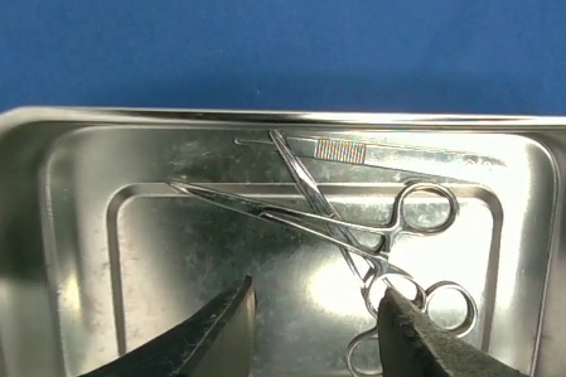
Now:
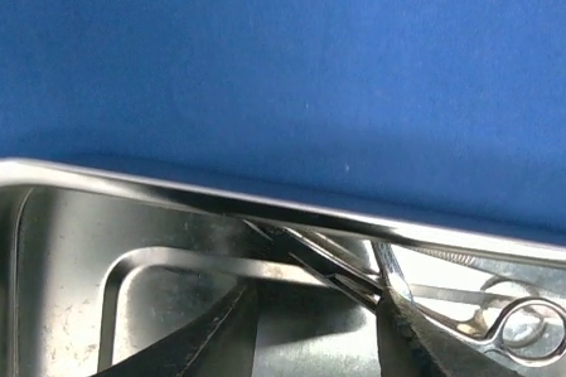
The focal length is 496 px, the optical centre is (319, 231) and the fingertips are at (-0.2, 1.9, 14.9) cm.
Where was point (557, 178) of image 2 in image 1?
[420, 79]
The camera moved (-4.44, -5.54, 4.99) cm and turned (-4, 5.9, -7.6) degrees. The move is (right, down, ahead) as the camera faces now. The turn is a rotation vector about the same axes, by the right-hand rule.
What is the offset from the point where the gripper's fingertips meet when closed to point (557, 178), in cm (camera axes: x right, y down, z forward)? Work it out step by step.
In image 1: (420, 79)
Lens distortion: small
Corrected for the turn = (420, 79) rotated by (4, -5.9, 7.6) degrees = (391, 55)
Disparity in x = 391 - 557 = -166 px
Pixels from centre = 391 - 319 = 72 px
Depth = (focal length · move right - pixels from centre · move ahead) / disparity = (496 · (-4.44) - 72 · 4.99) / (-166) = (-2202.24 - 359.28) / (-166) = -2561.52 / (-166) = 15.4 cm
Right of the camera = (x - centre x) · depth / focal length = (557 - 319) · 15.4 / 496 = 7.4 cm
Down from the camera = (y - centre y) · depth / focal length = (178 - 231) · 15.4 / 496 = -1.6 cm
Offset = (right, down, depth) - fingertips = (7.4, -1.6, 15.4) - (-0.2, 1.9, 14.9) = (7.6, -3.5, 0.5) cm
Would the fingertips close on that exact spot? no
